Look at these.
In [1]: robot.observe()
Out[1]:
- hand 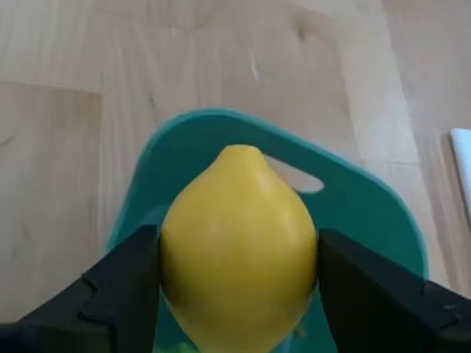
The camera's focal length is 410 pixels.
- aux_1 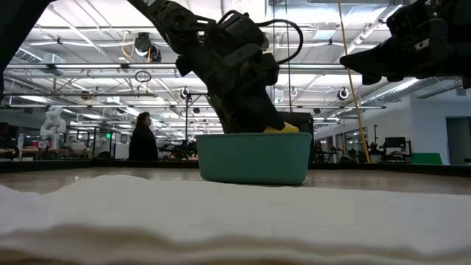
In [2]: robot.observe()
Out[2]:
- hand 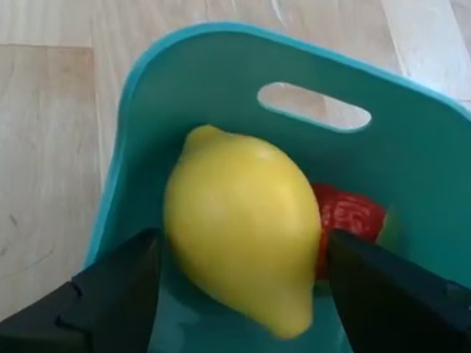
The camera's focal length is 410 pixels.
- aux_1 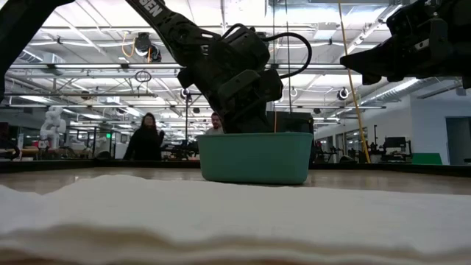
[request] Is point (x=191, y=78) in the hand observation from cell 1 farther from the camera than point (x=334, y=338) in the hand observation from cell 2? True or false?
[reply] True.
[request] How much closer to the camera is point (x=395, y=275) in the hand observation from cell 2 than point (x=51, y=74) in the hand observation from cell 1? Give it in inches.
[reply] 3.6 in.
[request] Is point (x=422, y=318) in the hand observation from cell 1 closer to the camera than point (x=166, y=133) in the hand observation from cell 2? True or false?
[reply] True.
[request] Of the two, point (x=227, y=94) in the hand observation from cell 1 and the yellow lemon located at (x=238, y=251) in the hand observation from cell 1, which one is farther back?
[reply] Point (x=227, y=94) in the hand observation from cell 1.
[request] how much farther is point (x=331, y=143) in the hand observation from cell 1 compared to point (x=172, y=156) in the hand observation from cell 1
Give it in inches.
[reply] 3.8 in.
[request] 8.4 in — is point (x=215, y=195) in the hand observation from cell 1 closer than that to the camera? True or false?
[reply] True.
